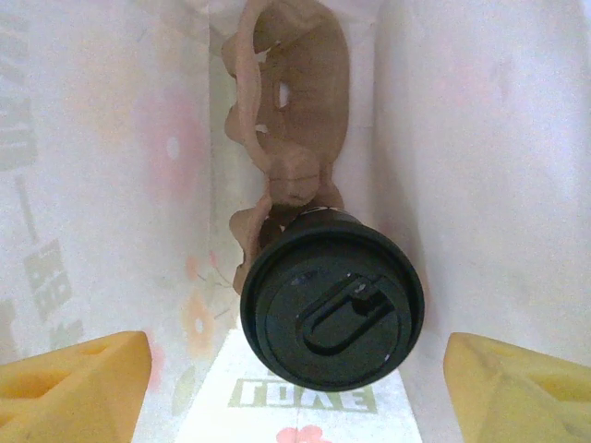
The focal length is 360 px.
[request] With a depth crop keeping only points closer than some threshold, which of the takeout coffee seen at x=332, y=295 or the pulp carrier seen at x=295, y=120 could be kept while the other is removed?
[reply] The takeout coffee
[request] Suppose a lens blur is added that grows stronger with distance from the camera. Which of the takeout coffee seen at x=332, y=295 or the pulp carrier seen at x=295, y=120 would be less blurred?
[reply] The takeout coffee
